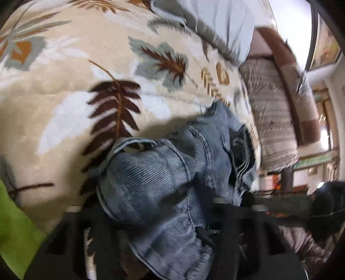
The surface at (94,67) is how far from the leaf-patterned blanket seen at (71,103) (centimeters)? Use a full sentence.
In the real scene, the leaf-patterned blanket seen at (71,103) and the surface at (94,67) are separated by 5.4cm, point to point.

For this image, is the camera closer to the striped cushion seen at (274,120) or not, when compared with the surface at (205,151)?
no

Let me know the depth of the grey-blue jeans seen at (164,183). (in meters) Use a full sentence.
The distance between the lens and the grey-blue jeans seen at (164,183) is 0.096m.

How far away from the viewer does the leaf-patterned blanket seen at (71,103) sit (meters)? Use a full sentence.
The leaf-patterned blanket seen at (71,103) has a depth from the camera of 0.096m.

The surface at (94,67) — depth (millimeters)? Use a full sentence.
In camera coordinates, the surface at (94,67) has a depth of 118mm.

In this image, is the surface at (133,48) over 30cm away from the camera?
no

